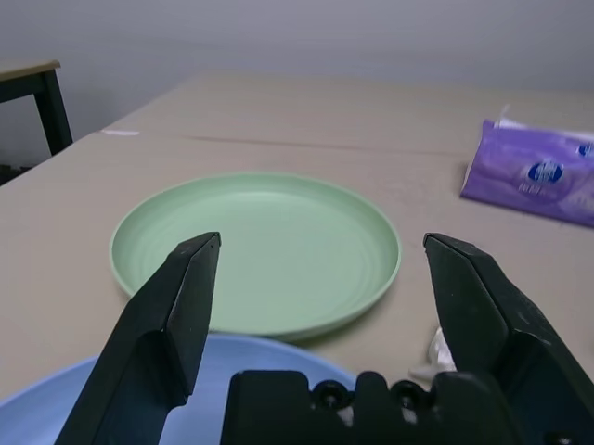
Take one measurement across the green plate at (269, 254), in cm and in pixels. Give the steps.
Physical span ≈ 18.0 cm
Endpoints: (113, 236), (396, 270)
Apparent span = √((396 - 113)² + (270 - 236)²) = 285 px
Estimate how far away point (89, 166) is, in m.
0.390
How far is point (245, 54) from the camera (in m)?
1.190
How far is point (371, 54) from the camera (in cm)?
112.7
